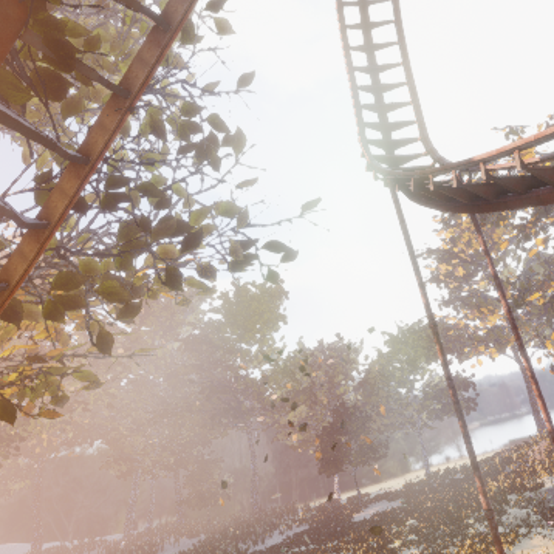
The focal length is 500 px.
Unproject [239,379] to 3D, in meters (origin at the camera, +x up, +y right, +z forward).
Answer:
(-10.52, -3.55, 55.88)

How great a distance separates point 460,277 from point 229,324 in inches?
1240

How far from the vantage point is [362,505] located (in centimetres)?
4854

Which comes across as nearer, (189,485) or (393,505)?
(393,505)

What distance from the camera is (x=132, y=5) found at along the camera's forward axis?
546cm

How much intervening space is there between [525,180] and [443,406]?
5729cm

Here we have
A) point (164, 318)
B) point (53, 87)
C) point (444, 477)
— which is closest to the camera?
point (53, 87)

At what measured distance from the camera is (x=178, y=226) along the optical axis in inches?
366

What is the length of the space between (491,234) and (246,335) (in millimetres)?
34924

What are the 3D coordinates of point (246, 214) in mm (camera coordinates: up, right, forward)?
(1417, -592, 10849)

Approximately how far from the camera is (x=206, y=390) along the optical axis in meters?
61.7

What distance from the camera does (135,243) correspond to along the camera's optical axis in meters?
9.65

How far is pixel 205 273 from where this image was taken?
45.5 ft

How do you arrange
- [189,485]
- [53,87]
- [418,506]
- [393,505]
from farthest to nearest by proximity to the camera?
1. [189,485]
2. [393,505]
3. [418,506]
4. [53,87]

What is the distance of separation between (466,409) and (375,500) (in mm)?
21049

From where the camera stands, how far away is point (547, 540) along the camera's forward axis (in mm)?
21639

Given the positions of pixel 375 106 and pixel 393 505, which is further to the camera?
pixel 393 505

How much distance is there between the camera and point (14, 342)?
167 feet

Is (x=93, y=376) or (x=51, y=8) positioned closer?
(x=51, y=8)

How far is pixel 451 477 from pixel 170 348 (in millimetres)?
46852

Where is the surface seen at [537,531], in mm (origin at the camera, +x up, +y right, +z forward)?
(-11825, 12378, 23492)

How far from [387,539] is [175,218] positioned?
28000 mm

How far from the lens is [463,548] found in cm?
2303
